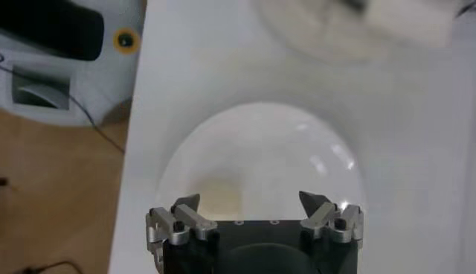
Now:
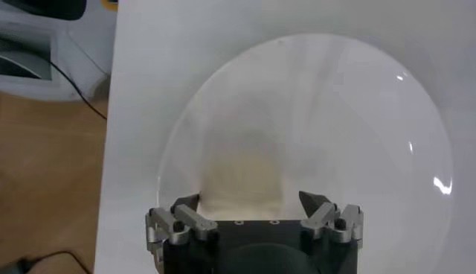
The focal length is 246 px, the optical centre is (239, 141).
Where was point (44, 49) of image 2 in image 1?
[64, 84]
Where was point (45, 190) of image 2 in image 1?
[53, 204]
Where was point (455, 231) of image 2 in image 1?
[371, 239]
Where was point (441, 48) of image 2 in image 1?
[355, 108]
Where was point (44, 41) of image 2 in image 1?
[65, 78]
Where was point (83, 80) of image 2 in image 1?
[95, 111]
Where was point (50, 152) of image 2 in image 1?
[59, 170]
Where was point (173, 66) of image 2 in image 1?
[169, 122]
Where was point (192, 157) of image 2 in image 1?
[179, 183]
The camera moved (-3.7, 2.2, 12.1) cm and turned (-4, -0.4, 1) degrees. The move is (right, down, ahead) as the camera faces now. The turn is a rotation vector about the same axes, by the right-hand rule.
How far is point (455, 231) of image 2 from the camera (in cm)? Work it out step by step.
Same point in image 1: (371, 239)
Lens distortion: small
With the camera's turn undone = (371, 239) rotated by (4, 0.4, -1) degrees = (371, 218)
Disparity in x = 371 - 455 = -84 px
Pixels from centre = 371 - 239 = 132 px
Depth = (focal length * move right - pixels from centre * move ahead) / disparity = (246 * (-3.7) - 132 * 12.1) / (-84) = (-910.2 - 1597.2) / (-84) = -2507.4 / (-84) = 29.9 cm
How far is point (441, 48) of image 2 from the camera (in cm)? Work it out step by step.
Same point in image 1: (355, 108)
Lens distortion: small
With the camera's turn undone = (355, 108) rotated by (4, 0.4, -1) degrees = (358, 88)
Disparity in x = 358 - 441 = -83 px
Pixels from centre = 358 - 239 = 119 px
Depth = (focal length * move right - pixels from centre * move ahead) / disparity = (246 * (-3.7) - 119 * 12.1) / (-83) = (-910.2 - 1439.9) / (-83) = -2350.1 / (-83) = 28.3 cm
